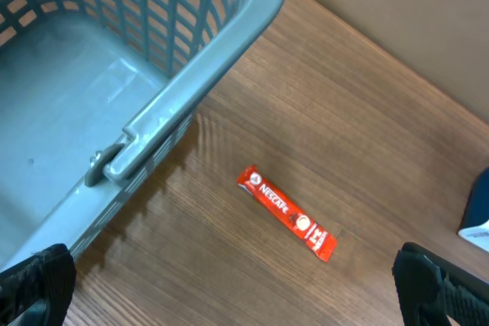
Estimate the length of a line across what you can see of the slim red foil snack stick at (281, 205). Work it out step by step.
Actual size ≈ 15.5 cm
Endpoints: (243, 171), (331, 252)
Size in the image = √((331 − 243)² + (252 − 171)²) = 120 px
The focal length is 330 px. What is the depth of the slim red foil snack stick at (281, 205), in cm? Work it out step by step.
Distance = focal length × actual size / size in the image = 330 × 15.5 / 120 = 42.6 cm
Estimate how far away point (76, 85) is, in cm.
39.6
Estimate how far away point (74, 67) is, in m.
0.400
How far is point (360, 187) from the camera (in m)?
0.452
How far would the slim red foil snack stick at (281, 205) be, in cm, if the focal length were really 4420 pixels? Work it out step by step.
Distance = focal length × actual size / size in the image = 4420 × 15.5 / 120 = 570.9 cm
